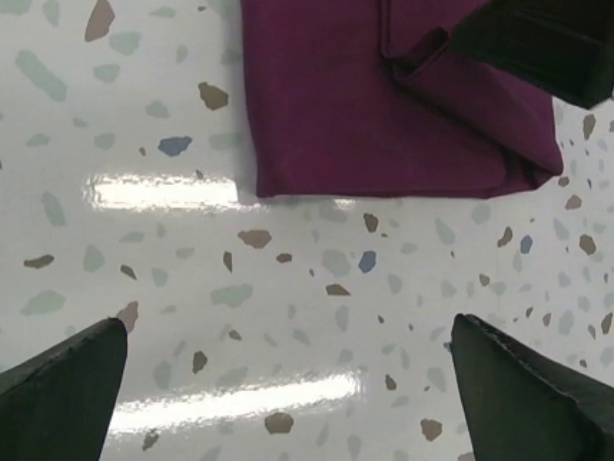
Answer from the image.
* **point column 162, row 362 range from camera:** 31.5 centimetres
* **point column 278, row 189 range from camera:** 32.0 centimetres
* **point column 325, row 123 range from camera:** 33.1 centimetres
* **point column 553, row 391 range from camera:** 9.0 centimetres
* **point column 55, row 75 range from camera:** 29.9 centimetres
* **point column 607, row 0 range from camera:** 20.1 centimetres
